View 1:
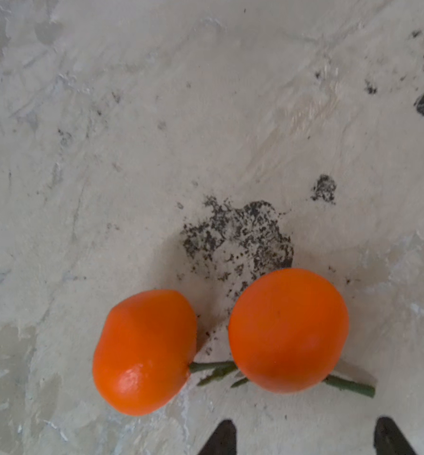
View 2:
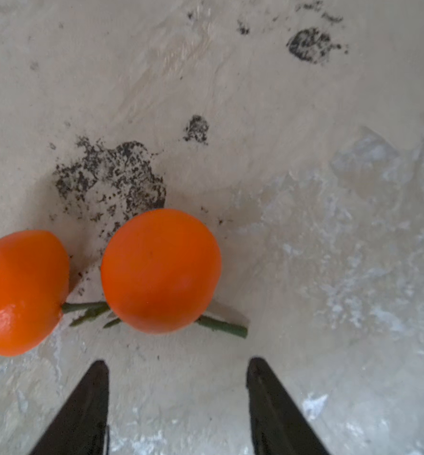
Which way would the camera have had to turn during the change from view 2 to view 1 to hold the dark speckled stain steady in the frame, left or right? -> right
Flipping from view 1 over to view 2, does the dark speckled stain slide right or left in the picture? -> left
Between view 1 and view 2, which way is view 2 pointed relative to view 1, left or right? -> right
